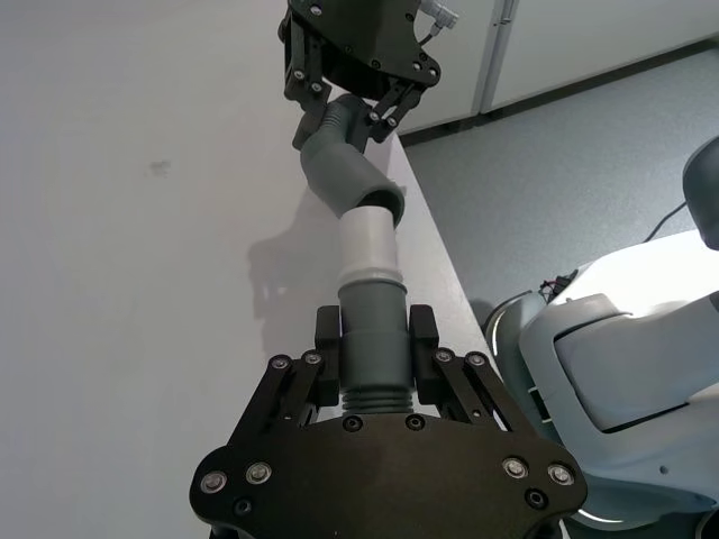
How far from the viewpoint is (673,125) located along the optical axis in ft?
4.27

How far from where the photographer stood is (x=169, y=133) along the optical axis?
1.193 feet

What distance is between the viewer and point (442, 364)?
0.16 m

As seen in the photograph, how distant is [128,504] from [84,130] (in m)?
0.29

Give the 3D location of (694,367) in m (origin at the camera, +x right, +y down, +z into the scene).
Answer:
(0.478, 0.138, 0.622)

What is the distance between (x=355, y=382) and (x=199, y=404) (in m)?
0.14

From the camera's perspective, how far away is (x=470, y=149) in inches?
50.49

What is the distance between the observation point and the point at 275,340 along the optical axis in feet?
0.93

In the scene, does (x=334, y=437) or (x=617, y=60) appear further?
(x=617, y=60)

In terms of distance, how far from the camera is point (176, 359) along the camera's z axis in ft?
0.91

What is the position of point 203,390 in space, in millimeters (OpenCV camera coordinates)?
(-94, 73, 269)

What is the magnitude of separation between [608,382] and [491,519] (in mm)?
660

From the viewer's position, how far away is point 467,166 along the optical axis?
4.119ft

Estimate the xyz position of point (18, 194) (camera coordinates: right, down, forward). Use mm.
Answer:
(-259, -58, 333)

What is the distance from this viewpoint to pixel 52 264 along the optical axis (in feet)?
1.01

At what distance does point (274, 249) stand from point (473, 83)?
1105 millimetres

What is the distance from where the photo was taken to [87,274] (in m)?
0.30

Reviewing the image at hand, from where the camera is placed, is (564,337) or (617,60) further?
(617,60)

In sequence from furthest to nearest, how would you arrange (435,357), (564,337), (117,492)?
(564,337) > (117,492) > (435,357)

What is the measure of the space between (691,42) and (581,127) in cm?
53.1

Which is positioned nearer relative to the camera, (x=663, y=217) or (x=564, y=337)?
(x=564, y=337)

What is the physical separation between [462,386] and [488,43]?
119.4 cm

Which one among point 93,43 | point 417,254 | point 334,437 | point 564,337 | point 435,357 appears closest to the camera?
point 334,437
